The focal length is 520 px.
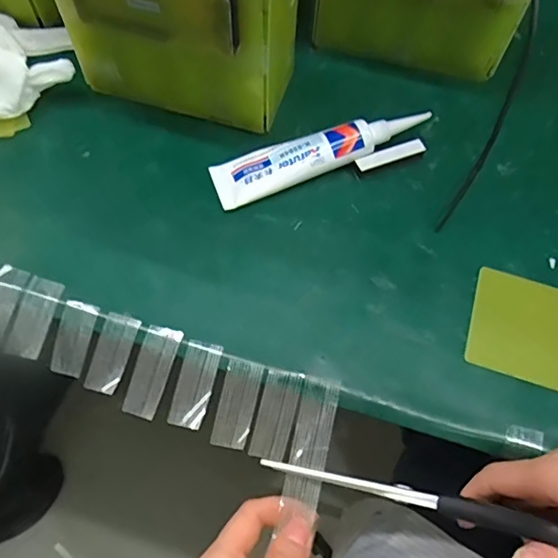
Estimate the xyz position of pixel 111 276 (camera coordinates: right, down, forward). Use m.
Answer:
(-0.103, -0.001, 0.319)

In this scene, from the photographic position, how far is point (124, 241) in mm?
331

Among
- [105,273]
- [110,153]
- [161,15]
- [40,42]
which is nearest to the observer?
[161,15]

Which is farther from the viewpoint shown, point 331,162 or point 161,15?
point 331,162

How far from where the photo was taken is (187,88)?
13.91 inches

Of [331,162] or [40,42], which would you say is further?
[40,42]

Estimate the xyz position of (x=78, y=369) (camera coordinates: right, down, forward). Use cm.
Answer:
(-11.6, 5.2, 30.0)

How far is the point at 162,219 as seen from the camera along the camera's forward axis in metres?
0.338

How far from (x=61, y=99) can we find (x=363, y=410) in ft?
0.996

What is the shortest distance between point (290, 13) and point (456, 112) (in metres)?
0.141

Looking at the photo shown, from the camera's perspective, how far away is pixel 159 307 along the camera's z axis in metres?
0.310

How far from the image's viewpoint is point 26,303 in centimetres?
30.6

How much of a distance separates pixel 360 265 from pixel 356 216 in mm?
36

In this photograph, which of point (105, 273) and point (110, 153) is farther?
point (110, 153)

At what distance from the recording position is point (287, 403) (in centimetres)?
29.4

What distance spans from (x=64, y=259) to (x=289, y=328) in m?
0.145

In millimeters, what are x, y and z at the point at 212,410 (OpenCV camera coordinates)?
(-37, 74, 293)

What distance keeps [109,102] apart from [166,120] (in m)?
0.046

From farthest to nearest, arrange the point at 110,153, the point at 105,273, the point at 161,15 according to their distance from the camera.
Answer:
1. the point at 110,153
2. the point at 105,273
3. the point at 161,15

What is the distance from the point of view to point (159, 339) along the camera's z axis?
300 mm

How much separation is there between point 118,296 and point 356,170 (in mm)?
176

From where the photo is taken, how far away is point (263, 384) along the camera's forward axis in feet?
0.972

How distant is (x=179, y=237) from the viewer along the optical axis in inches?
13.11
